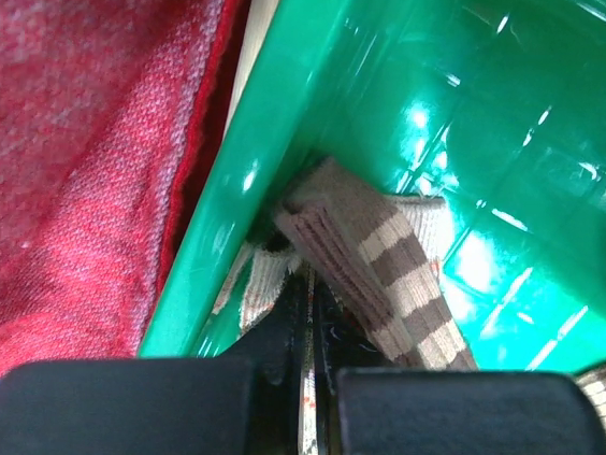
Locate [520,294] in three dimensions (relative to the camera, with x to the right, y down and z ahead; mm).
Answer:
(76, 23, 141)

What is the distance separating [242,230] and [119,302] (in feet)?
0.216

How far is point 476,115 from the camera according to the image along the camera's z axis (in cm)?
12.4

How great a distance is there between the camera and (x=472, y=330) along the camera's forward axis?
14.8 cm

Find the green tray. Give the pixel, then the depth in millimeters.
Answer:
(403,108), 125 millimeters

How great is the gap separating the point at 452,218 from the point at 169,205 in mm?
88

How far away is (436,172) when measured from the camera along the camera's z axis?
0.431 ft

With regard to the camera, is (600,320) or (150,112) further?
(600,320)

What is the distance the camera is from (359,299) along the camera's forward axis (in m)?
0.107

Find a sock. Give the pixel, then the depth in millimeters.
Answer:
(255, 286), 119 millimeters

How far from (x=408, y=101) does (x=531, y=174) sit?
4.5 centimetres

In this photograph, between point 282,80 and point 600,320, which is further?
point 600,320

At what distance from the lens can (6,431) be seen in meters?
0.031

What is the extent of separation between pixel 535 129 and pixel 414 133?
0.036 metres

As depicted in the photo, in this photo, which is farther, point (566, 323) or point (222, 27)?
point (566, 323)

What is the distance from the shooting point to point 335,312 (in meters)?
0.104

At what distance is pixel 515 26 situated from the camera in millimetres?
115

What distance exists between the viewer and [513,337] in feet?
0.482

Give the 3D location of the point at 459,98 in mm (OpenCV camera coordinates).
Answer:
(46, -38, 123)
